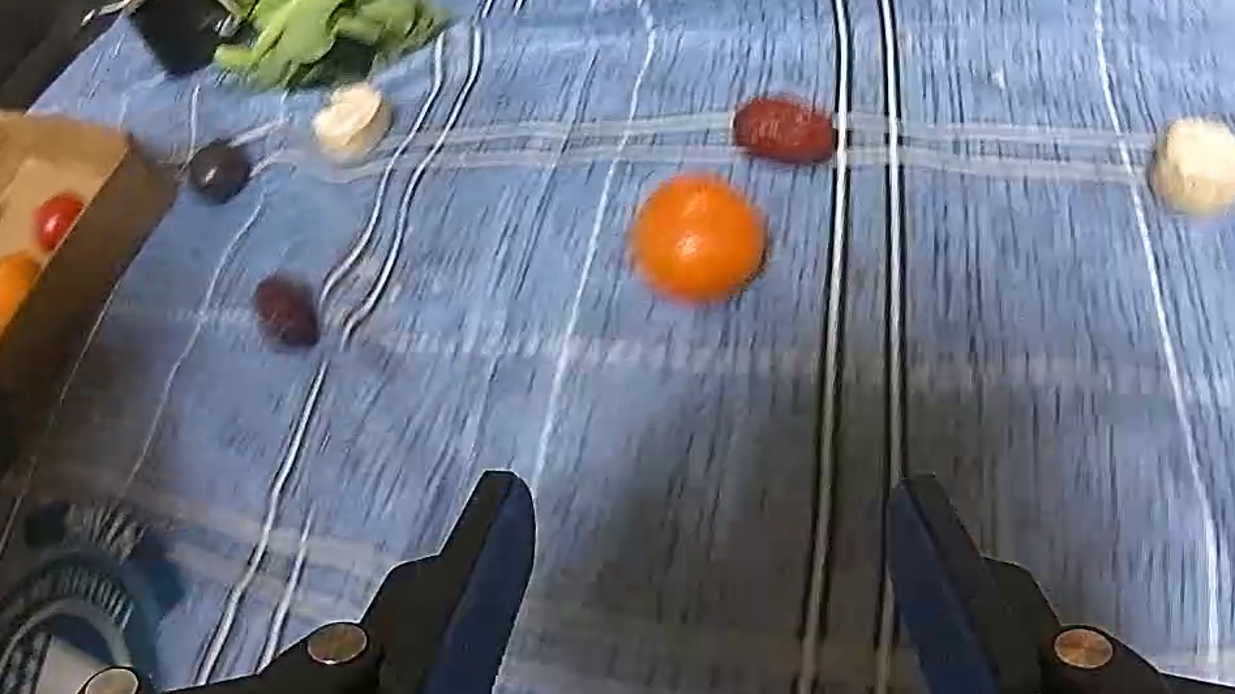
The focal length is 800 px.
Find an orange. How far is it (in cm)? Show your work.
Position in the image: (695, 240)
Endpoints: (649, 197), (744, 284)
Apparent size = √((744 - 649)² + (284 - 197)²) = 129 px
Real size ≈ 3.2 cm
Distance from the camera = focal length · real size / apparent size = 800 · 3.2 / 129 = 19.8 cm
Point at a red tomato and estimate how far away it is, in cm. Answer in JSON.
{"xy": [51, 222], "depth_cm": 26.7}
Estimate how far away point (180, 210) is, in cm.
28.6
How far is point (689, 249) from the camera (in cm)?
19.5
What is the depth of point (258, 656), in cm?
16.5
